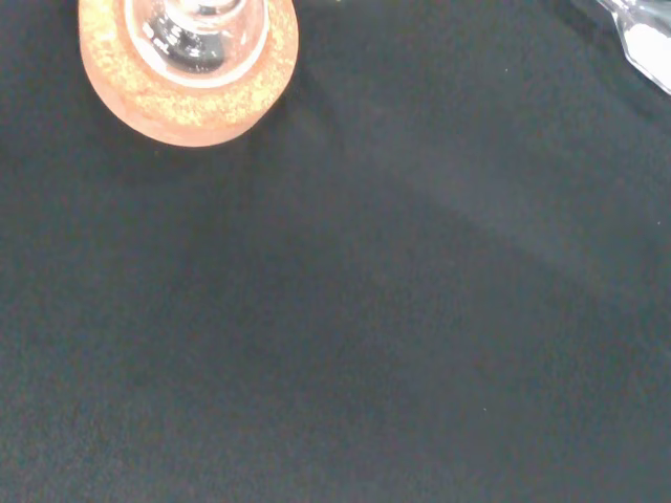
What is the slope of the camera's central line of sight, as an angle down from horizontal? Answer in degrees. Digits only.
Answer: 68
